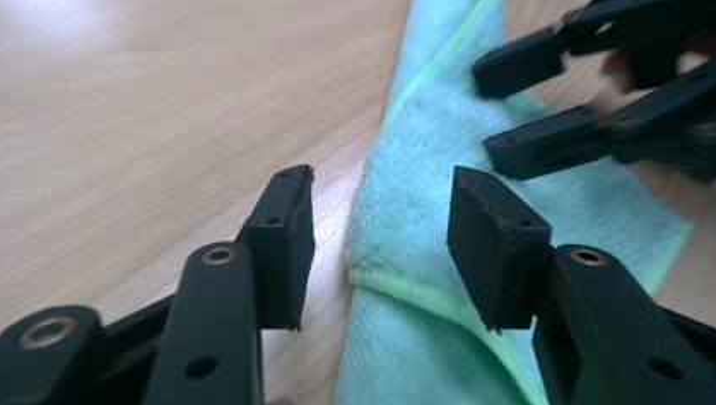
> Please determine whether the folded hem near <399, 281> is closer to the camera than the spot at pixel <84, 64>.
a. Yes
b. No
a
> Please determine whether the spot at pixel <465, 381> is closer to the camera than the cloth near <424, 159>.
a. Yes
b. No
a
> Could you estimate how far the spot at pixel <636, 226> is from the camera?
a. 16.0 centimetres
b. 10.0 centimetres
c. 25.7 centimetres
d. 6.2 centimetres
a
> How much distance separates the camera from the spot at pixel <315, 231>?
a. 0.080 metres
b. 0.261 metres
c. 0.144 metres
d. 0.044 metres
c
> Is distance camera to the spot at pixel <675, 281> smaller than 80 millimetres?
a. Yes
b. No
b
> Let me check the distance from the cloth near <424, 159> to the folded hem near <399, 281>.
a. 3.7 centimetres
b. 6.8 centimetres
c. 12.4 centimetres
b
